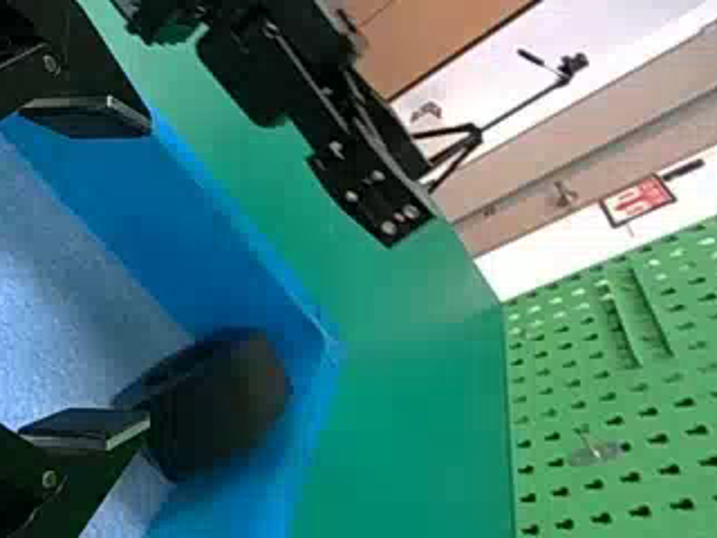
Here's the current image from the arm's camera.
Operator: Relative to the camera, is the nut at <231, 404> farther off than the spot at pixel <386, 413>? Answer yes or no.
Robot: No.
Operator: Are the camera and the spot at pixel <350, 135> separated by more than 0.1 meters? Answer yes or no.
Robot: Yes.
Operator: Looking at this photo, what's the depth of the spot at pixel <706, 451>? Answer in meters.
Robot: 0.622
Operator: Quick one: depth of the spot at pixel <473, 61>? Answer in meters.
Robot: 2.464
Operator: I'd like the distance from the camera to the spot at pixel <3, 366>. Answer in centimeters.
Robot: 25.5
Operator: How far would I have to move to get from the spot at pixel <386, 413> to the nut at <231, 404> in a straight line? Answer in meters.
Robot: 0.319
